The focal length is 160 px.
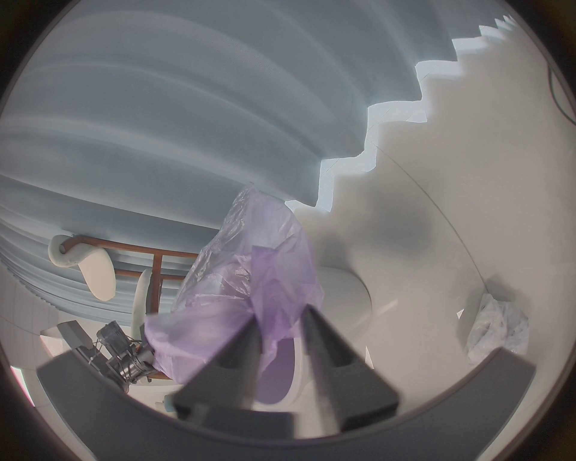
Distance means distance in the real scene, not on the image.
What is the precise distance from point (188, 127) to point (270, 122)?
0.165m

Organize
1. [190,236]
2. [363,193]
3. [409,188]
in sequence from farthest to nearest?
[190,236] > [363,193] > [409,188]

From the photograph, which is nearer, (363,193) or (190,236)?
(363,193)

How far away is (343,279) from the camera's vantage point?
27.7 centimetres

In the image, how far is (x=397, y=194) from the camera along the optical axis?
0.910ft

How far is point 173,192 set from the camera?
0.332 m

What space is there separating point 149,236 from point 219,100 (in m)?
0.444

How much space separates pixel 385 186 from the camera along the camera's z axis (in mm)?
299

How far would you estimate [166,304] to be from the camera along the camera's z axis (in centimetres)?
86.9

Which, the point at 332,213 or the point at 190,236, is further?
the point at 190,236

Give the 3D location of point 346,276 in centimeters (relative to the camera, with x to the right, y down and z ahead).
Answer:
(12.1, 9.2, 29.4)

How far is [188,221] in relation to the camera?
0.372m

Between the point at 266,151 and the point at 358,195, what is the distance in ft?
0.762

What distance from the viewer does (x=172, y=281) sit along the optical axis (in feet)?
2.194

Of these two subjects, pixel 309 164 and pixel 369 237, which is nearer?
pixel 369 237

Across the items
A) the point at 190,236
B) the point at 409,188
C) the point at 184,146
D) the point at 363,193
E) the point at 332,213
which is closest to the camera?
the point at 184,146

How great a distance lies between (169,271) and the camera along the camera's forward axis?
2.081 feet

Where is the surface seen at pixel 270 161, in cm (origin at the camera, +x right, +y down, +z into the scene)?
(-3.3, -14.2, 30.4)

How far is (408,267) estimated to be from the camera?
0.781ft

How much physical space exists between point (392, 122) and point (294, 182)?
284 mm

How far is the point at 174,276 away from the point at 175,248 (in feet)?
1.080

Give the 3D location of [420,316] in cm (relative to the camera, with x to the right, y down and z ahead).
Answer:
(23.4, 15.0, 19.7)

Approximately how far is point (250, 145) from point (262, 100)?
0.089 m
